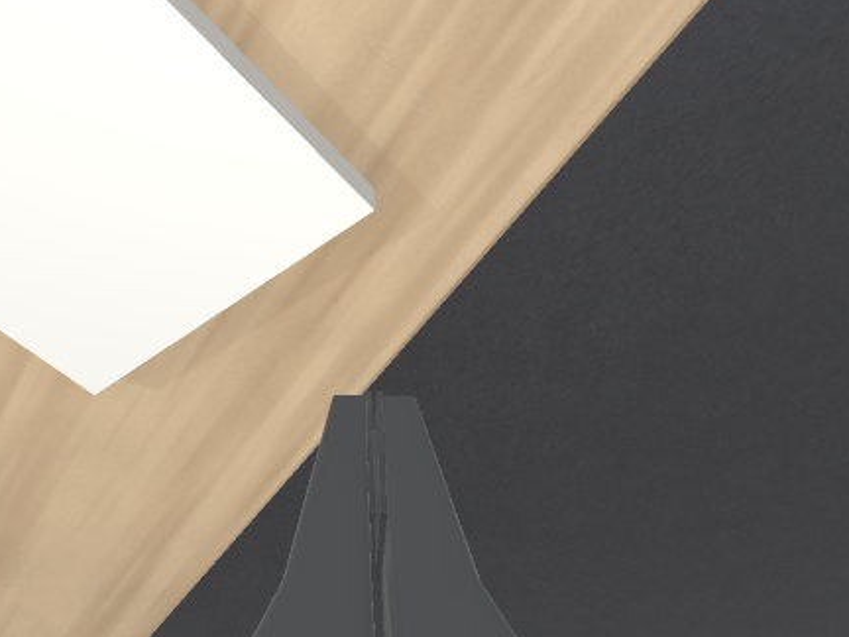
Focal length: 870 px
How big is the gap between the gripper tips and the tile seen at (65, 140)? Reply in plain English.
Close to 0.079 m.
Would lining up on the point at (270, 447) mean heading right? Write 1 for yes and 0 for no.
0
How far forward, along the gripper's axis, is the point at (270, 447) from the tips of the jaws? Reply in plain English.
Around 0.069 m to go.
